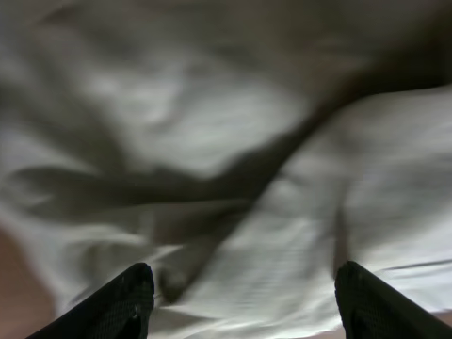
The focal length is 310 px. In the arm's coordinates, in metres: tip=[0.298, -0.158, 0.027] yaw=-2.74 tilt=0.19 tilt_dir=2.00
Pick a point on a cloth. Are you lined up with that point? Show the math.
Cloth: at (235, 141)
Going straight down, the gripper lands at: (242, 209)
Offset right in the image ≈ -0.002 m
Offset up in the image ≈ 0.028 m
Image right, in the arm's axes = (cos(yaw), sin(yaw)) = (cos(-2.74), sin(-2.74)) = (-0.920, -0.391)
Image up, in the arm's axes = (-sin(yaw), cos(yaw)) = (0.391, -0.920)
Move = offset right × image right + offset up × image up = -0.002 × (-0.920, -0.391) + 0.028 × (0.391, -0.920) = (0.013, -0.025) m
Target = tip + move = (0.298, -0.158) + (0.013, -0.025) = (0.311, -0.183) m
Length of the move = √(0.013² + (-0.025)²) = 0.028 m
Lined up (within 0.02 m)? 0.028 ≥ 0.02, so no
